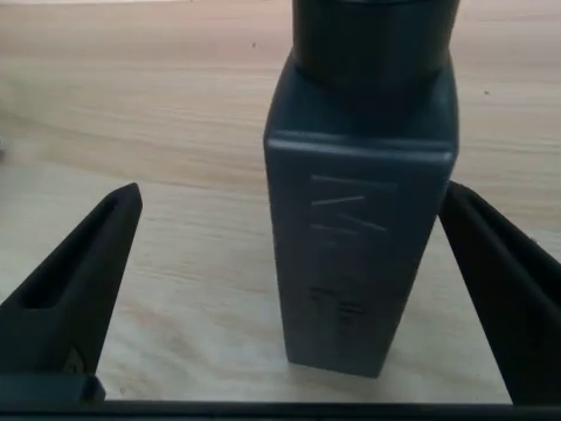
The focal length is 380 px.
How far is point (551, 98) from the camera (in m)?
0.250
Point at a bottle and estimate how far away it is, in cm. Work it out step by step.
Pixel: (361, 130)
Opposite edges: (268, 187), (445, 189)
Apparent size = sqrt((445 - 268)^2 + (189 - 187)^2) = 177 px
True size ≈ 3.3 cm
Distance = focal length * true size / apparent size = 380 * 3.3 / 177 = 7.1 cm
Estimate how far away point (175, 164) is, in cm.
23.3
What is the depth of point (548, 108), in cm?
24.3
